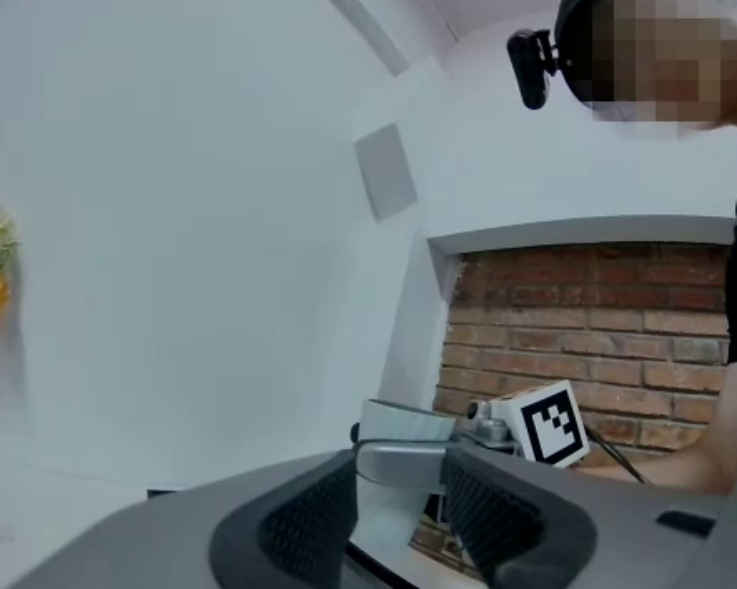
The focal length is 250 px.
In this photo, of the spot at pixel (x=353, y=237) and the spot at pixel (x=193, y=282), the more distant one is the spot at pixel (x=353, y=237).
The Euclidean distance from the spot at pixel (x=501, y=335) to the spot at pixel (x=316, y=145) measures 65 cm.
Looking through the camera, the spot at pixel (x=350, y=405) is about 51 cm away.
